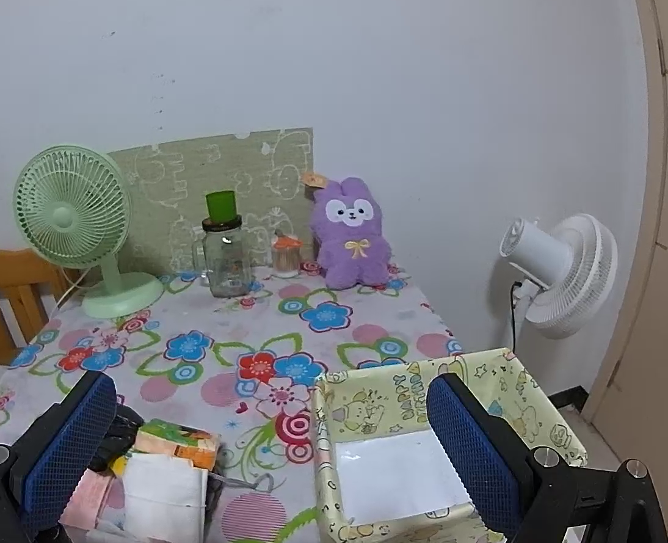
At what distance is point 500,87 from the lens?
73.9 cm

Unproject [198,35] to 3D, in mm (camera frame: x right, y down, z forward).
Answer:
(-246, -466, 596)

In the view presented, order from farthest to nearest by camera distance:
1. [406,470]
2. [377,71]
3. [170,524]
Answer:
[377,71], [406,470], [170,524]

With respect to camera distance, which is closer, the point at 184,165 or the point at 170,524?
the point at 170,524

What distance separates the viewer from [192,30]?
1.933ft

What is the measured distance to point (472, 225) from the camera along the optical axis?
85.6 cm

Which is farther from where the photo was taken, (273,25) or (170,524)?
(273,25)

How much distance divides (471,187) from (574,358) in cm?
82.5

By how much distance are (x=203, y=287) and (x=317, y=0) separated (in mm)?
627

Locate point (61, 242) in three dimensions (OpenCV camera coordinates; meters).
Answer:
(-0.431, -0.047, 0.486)

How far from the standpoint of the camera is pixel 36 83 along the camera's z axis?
0.54 metres

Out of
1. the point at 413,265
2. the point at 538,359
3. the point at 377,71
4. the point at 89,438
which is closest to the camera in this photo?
the point at 89,438

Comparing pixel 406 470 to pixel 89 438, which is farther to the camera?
pixel 406 470

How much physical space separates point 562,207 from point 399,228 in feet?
1.63

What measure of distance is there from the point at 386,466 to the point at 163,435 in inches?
8.05

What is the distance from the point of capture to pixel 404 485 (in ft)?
0.98

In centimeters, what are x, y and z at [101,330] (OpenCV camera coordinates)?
(-39.7, 10.5, 55.5)

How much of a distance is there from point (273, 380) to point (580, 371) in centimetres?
128.4

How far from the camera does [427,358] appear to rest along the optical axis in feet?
1.62

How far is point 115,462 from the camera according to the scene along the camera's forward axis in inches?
11.26

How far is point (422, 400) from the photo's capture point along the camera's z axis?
0.34m

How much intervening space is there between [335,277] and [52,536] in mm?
631

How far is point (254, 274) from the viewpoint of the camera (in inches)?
29.77
